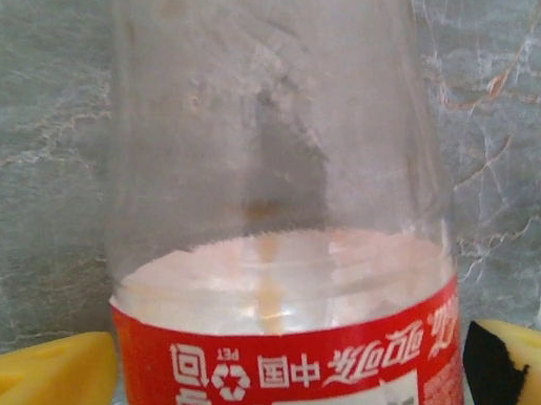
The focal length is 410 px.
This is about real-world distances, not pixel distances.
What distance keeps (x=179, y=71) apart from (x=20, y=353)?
0.070 metres

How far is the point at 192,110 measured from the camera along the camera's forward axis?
10.4cm

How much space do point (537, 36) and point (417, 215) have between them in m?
0.071

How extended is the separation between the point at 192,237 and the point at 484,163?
0.300 feet

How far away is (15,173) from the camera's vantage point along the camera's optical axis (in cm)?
9.6

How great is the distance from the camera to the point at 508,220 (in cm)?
13.0

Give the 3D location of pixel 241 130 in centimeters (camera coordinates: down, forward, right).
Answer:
(-1.9, 10.7, -0.8)

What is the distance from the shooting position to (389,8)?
114 millimetres

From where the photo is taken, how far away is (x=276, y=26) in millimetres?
107

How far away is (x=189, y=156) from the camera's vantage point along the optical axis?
0.344 ft

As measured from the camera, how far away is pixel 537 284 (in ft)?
0.444

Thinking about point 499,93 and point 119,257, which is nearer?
point 119,257

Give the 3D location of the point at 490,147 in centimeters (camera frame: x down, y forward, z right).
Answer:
(-1.7, 12.6, 6.9)

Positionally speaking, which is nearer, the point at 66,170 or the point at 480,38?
the point at 66,170

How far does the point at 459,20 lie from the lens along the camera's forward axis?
11.9cm

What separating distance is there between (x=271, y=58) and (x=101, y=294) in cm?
7.4

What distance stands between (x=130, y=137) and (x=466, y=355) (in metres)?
0.092

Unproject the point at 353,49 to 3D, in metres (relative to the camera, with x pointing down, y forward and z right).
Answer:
(-0.042, 0.112, 0.023)

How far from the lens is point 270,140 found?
0.359 ft

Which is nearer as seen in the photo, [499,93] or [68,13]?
[68,13]

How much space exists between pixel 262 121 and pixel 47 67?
0.052 m
